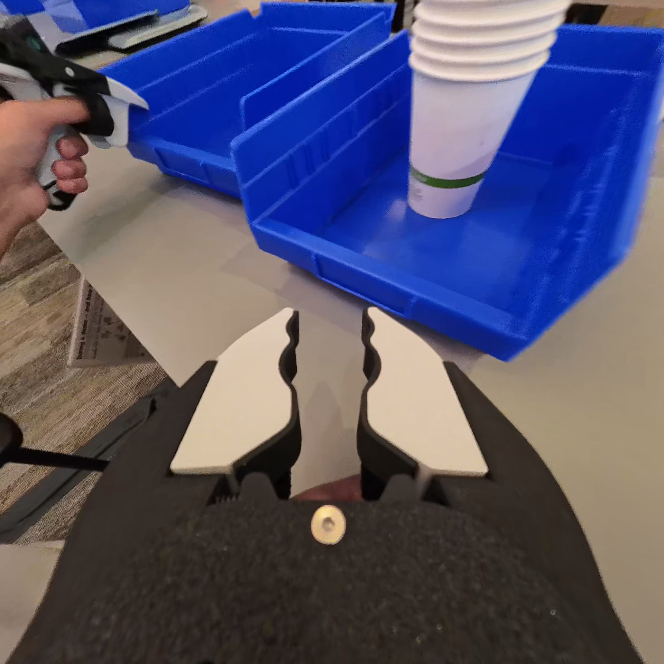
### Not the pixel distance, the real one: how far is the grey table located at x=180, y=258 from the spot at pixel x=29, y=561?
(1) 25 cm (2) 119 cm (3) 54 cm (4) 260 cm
1

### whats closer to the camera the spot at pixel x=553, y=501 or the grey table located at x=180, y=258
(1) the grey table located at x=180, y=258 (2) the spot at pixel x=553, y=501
2

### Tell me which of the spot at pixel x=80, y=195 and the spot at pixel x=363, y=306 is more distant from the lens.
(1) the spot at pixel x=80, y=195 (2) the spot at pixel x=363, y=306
1

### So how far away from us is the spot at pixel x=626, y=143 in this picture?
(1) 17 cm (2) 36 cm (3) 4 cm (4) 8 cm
1

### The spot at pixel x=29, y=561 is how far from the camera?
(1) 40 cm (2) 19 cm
2

